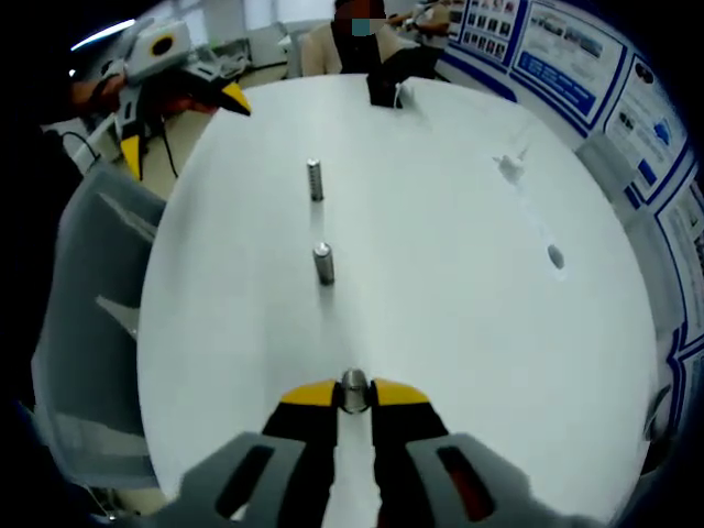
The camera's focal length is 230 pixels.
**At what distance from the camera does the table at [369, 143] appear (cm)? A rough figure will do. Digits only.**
33

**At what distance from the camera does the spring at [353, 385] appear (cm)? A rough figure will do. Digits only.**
11

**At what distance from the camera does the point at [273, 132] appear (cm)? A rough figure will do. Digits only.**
35

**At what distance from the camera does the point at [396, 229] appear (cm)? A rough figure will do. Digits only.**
26

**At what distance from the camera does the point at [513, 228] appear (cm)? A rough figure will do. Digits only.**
27

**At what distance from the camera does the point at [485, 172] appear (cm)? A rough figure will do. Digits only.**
32

